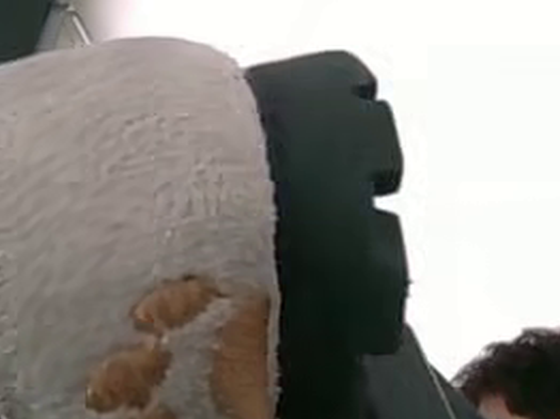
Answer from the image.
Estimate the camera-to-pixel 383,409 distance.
about 71mm
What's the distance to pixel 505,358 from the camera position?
about 967mm
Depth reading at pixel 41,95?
about 66mm
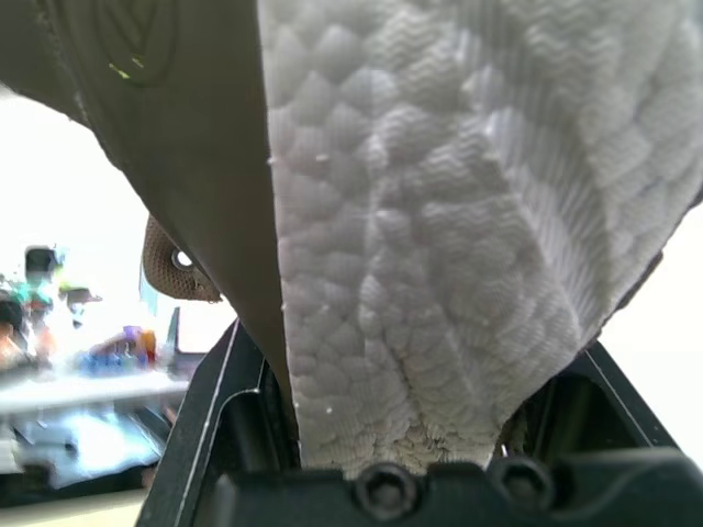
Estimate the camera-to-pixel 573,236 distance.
about 62mm
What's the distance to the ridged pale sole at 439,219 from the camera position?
about 59mm
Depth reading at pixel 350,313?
about 62mm
